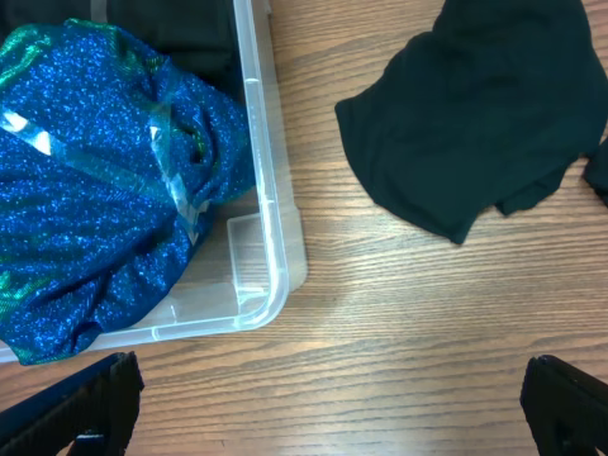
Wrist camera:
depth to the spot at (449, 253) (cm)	34.8
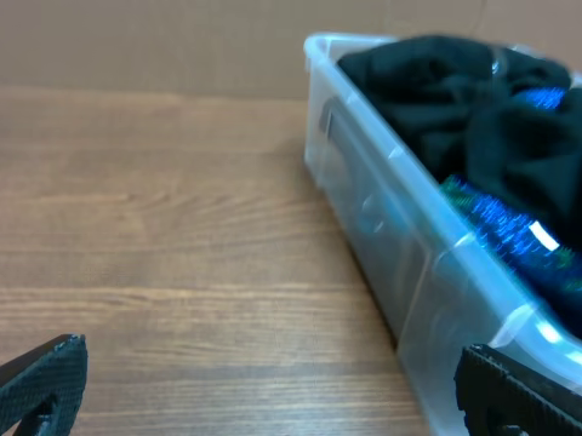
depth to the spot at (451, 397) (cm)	22.6
